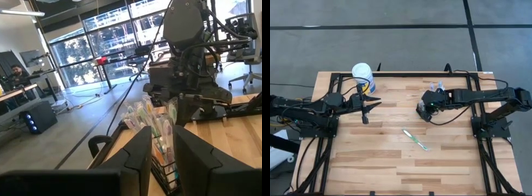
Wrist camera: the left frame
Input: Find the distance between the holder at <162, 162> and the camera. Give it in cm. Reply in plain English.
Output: The holder at <162, 162> appears at a camera distance of 36.6 centimeters.
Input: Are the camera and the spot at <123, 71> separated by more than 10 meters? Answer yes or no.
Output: No.
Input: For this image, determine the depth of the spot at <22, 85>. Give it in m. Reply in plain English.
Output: Measured from the camera, the spot at <22, 85> is 3.728 meters away.
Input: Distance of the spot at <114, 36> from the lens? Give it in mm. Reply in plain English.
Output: The camera sees the spot at <114, 36> at a depth of 4689 millimeters.
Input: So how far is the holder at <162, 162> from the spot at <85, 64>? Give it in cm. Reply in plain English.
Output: The real-world distance between the holder at <162, 162> and the spot at <85, 64> is approximately 513.3 centimeters.
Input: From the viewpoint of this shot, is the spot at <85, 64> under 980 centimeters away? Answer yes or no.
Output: Yes.
